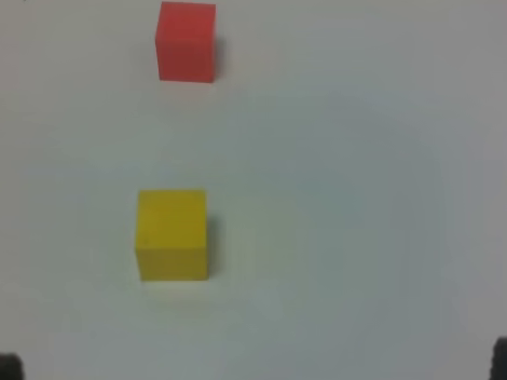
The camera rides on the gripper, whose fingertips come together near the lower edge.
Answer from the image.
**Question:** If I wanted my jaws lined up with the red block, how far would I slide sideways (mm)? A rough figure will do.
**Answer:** 21 mm left

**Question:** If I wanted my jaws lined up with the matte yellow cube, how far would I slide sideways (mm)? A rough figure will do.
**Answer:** 26 mm left

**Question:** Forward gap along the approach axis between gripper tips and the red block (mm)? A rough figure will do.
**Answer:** Around 363 mm

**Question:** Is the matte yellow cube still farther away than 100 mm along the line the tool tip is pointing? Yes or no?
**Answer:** Yes

